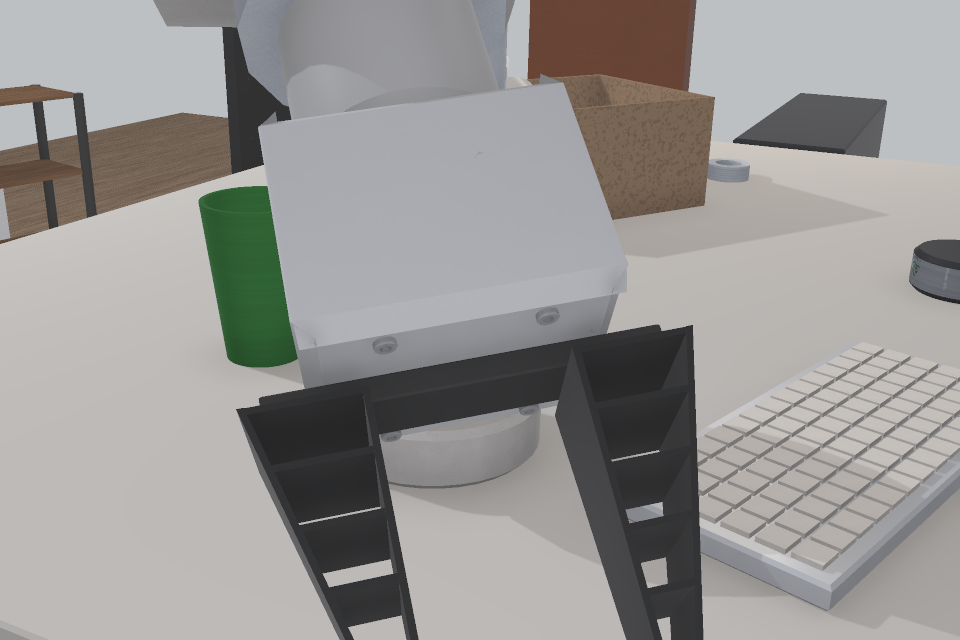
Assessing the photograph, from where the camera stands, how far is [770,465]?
569mm

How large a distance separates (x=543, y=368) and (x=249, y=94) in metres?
2.53

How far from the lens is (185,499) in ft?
1.83

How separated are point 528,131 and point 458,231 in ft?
0.10

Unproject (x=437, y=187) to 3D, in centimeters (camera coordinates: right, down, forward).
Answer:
(-0.9, -2.8, 22.2)

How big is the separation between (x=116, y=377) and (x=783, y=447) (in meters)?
0.43

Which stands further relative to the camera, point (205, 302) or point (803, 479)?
point (205, 302)

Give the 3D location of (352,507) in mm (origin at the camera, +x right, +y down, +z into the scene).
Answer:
(-28, 41, 230)

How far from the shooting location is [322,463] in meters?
0.20

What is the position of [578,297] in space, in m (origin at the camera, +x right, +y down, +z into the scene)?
(0.020, -0.005, 0.214)

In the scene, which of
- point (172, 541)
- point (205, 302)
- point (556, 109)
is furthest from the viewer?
point (205, 302)

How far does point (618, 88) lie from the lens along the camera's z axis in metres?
1.25

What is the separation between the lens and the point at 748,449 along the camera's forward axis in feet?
1.92

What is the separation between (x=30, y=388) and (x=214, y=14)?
0.45m

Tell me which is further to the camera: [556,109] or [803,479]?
[803,479]

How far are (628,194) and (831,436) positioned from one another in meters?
0.54

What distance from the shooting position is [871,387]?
26.33 inches

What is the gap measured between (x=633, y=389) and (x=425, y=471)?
335 millimetres

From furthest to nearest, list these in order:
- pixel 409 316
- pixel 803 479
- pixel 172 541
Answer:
pixel 803 479, pixel 172 541, pixel 409 316

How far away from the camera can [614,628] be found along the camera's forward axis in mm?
461

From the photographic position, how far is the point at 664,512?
232 mm

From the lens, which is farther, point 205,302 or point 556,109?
point 205,302

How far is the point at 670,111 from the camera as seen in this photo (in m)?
1.10
